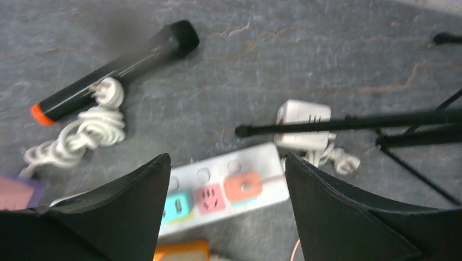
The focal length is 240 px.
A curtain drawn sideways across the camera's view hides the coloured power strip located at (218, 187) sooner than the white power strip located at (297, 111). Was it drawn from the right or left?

left

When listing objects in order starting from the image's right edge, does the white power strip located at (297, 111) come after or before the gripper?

before

